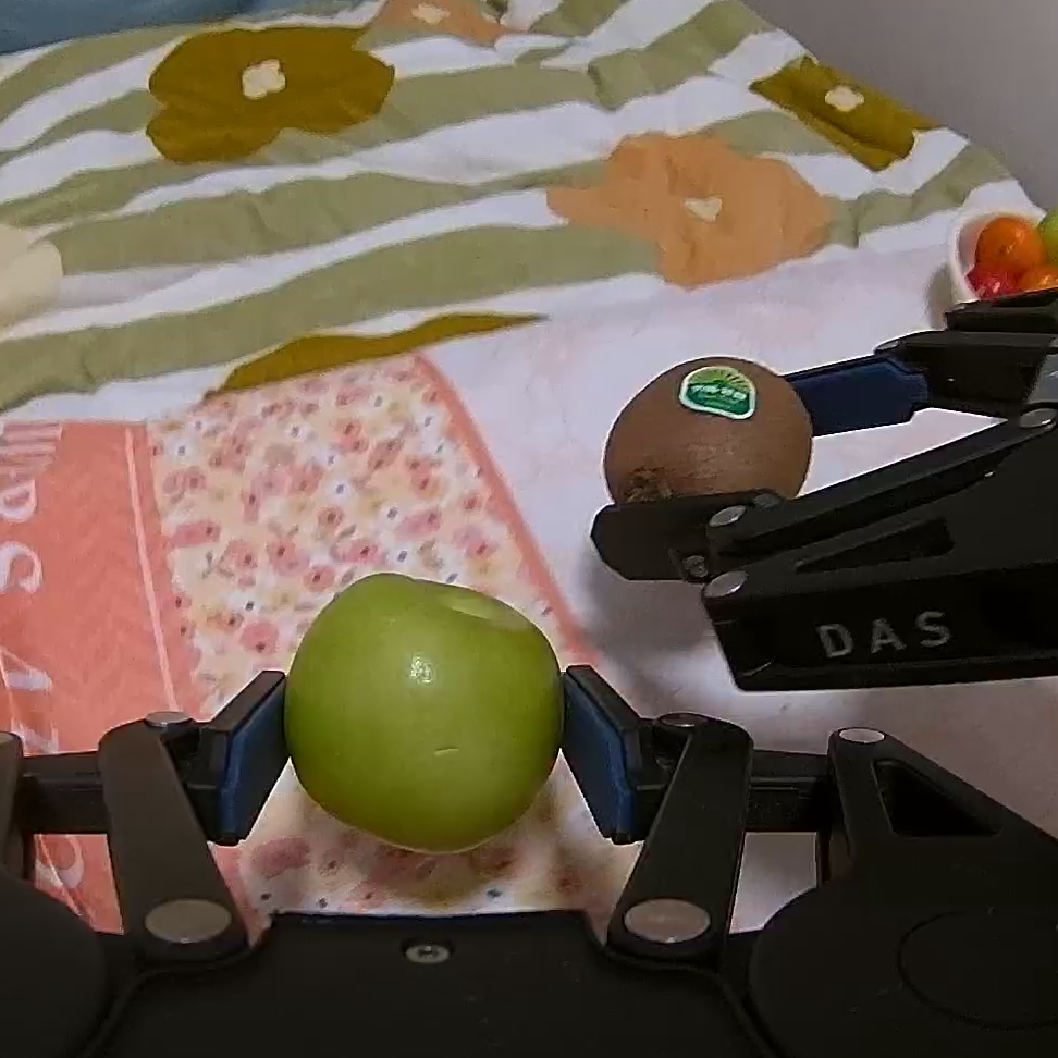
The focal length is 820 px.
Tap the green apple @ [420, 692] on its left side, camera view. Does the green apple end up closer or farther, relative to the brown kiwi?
Closer
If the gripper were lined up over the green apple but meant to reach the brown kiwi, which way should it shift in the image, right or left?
Right
